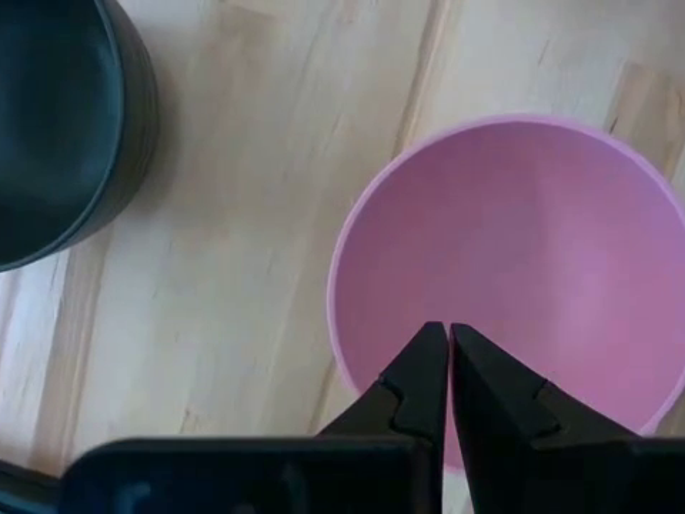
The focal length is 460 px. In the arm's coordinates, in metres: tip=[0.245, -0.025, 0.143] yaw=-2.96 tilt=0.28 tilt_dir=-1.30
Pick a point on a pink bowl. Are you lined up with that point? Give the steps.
Pink bowl: at (520, 234)
Where the gripper would land: (432, 279)
Gap right in the picture ~ 0.047 m
Gap up in the picture ~ 0.024 m
Picture right, in the arm's axes = (cos(yaw), sin(yaw)) = (cos(-2.96), sin(-2.96)) = (-0.984, -0.181)
Picture up, in the arm's axes = (-sin(yaw), cos(yaw)) = (0.181, -0.984)
Move = gap right * picture right + gap up * picture up = 0.047 * (-0.984, -0.181) + 0.024 * (0.181, -0.984) = (-0.042, -0.032) m
Goal = tip + move = (0.245, -0.025) + (-0.042, -0.032) = (0.203, -0.057) m
Distance to move = sqrt((-0.042)**2 + (-0.032)**2) = 0.053 m
Lined up (within 0.02 m)? 0.053 >= 0.02, so no
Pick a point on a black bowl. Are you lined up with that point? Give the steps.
Black bowl: at (50, 86)
Where the gripper would land: (432, 279)
Gap right in the picture ~ -0.199 m
Gap up in the picture ~ 0.103 m
Picture right, in the arm's axes = (cos(yaw), sin(yaw)) = (cos(-2.96), sin(-2.96)) = (-0.984, -0.181)
Picture up, in the arm's axes = (-sin(yaw), cos(yaw)) = (0.181, -0.984)
Move = gap right * picture right + gap up * picture up = -0.199 * (-0.984, -0.181) + 0.103 * (0.181, -0.984) = (0.214, -0.065) m
Goal = tip + move = (0.245, -0.025) + (0.214, -0.065) = (0.459, -0.090) m
Distance to move = sqrt(0.214**2 + (-0.065)**2) = 0.224 m
Lined up (within 0.02 m)? 0.224 >= 0.02, so no
